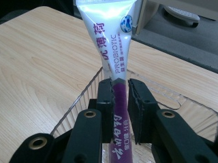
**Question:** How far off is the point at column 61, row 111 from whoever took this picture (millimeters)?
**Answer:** 238 millimeters

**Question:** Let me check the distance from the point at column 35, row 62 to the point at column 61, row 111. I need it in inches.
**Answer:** 5.2 inches

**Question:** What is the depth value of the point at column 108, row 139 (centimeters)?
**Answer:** 8.1 centimeters

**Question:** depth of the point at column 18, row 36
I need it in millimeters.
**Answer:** 346 millimeters

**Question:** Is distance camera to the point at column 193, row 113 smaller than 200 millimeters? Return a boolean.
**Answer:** true

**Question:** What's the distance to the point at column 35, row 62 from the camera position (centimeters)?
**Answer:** 30.0 centimeters

